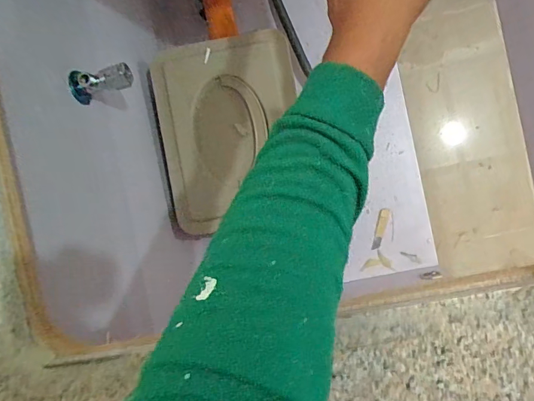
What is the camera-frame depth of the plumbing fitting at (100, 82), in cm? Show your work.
Edge pixels: (69, 89), (133, 79)
True size across the view ≈ 9.0 cm
Apparent size = √((133 − 69)² + (89 − 79)²) = 65 px
Focal length ≈ 410 px
Distance from the camera = focal length × true size ÷ apparent size = 410 × 9.0 ÷ 65 = 56.8 cm
